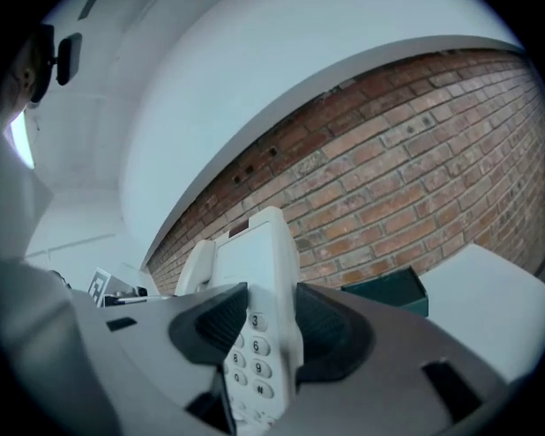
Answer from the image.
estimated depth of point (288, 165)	454 mm
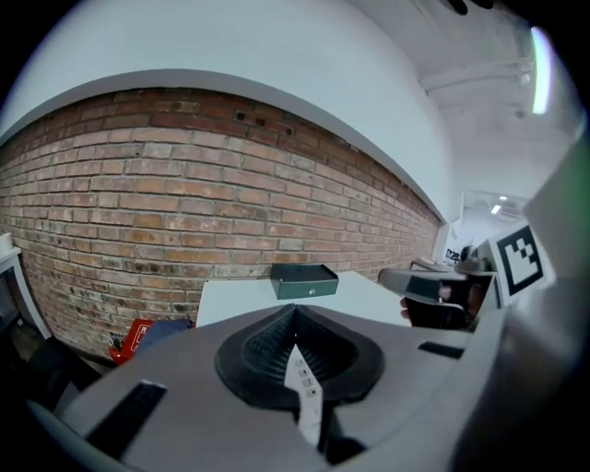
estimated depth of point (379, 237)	900 mm
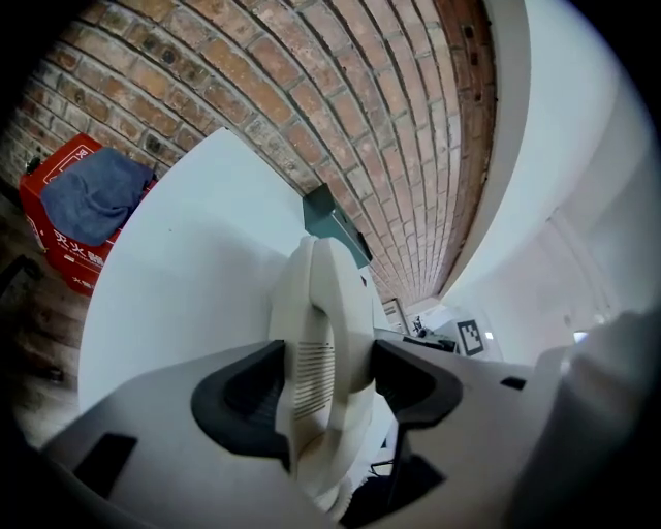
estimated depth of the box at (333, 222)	331 mm
